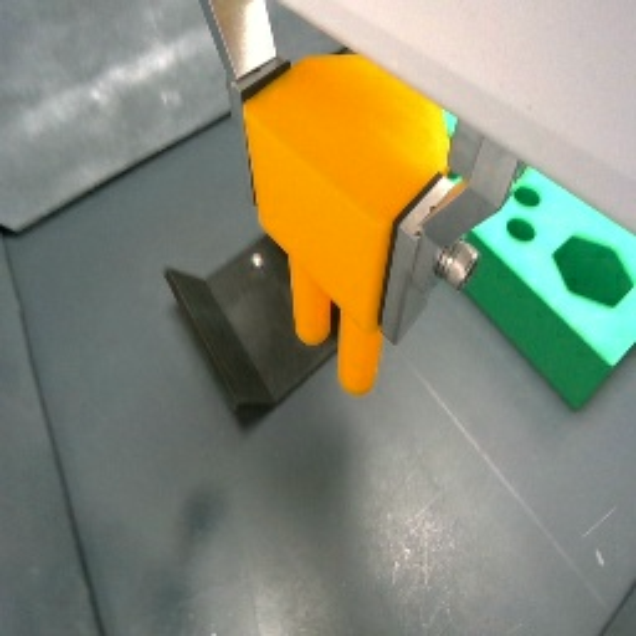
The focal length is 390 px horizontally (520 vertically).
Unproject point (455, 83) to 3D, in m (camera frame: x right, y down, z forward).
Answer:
(0.025, -0.030, 0.067)

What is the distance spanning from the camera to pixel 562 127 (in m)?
0.06

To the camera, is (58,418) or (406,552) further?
(58,418)

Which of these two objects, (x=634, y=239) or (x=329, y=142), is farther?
(x=634, y=239)

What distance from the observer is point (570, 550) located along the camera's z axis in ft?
0.79

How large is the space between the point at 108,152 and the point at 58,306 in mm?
149

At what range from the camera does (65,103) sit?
0.42 m

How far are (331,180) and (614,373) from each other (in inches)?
11.60

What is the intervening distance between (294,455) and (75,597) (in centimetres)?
14.9

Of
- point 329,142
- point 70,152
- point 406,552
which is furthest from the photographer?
point 70,152

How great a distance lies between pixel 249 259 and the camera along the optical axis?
36.1 cm

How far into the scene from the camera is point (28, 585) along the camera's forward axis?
8.88 inches

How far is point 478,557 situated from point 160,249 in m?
0.34

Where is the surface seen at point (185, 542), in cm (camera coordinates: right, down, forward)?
(-8.4, 11.3, 25.8)

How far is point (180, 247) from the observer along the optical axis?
0.38 m

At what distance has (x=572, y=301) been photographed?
26.6 centimetres

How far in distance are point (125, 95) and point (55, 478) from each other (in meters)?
0.32

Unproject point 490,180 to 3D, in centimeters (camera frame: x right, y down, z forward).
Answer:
(4.2, -2.4, 9.0)

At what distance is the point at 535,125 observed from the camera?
0.198ft

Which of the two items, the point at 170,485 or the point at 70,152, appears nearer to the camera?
the point at 170,485

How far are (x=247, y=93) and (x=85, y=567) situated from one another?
0.829 ft

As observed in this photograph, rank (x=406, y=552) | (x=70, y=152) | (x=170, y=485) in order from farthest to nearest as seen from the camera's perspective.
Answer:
(x=70, y=152) > (x=170, y=485) > (x=406, y=552)

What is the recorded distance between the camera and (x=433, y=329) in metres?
0.32
